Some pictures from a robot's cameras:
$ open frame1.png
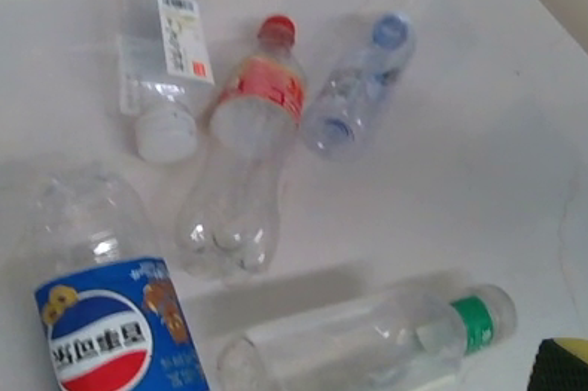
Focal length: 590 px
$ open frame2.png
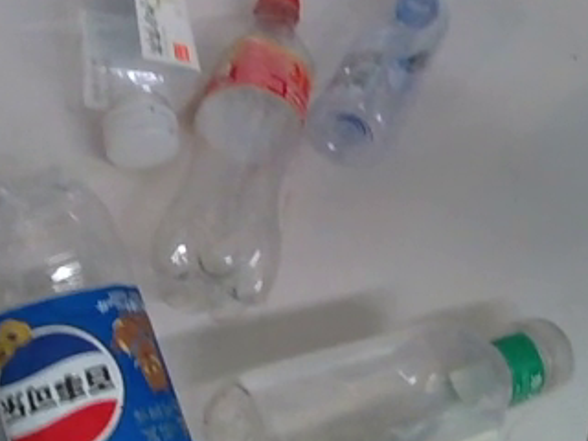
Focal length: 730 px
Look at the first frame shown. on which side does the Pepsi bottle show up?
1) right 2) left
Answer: 2) left
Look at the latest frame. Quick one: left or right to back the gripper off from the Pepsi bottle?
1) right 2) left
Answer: 1) right
